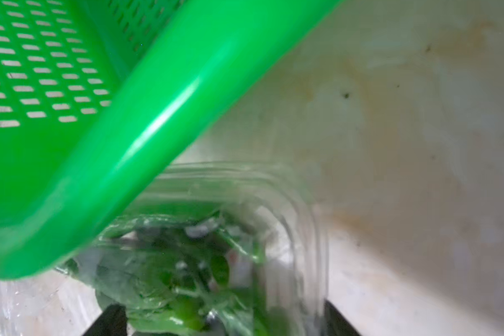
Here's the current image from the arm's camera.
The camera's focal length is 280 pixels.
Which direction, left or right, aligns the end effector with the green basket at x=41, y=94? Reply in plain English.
For alignment with the green basket at x=41, y=94, the direction of travel is left.
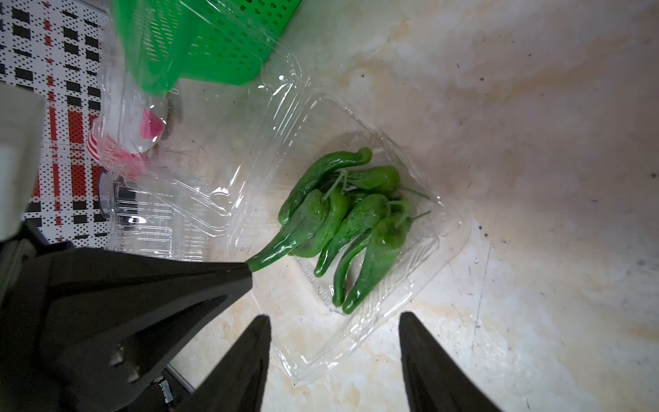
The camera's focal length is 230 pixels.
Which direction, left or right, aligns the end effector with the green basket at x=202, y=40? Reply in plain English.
For alignment with the green basket at x=202, y=40, the direction of travel is left.
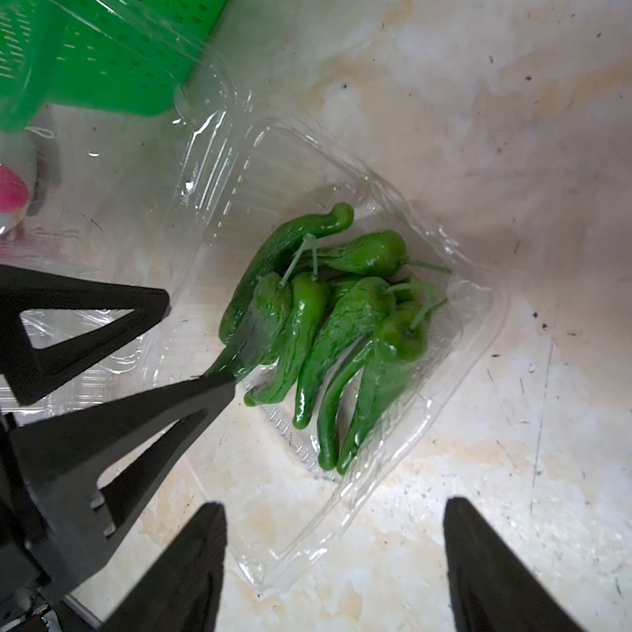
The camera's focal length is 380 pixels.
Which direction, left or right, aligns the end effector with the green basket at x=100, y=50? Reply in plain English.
For alignment with the green basket at x=100, y=50, the direction of travel is left.
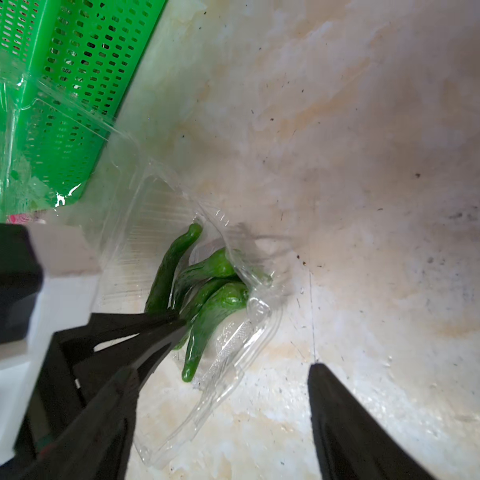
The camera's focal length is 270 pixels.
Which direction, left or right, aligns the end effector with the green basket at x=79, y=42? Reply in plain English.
For alignment with the green basket at x=79, y=42, the direction of travel is left.
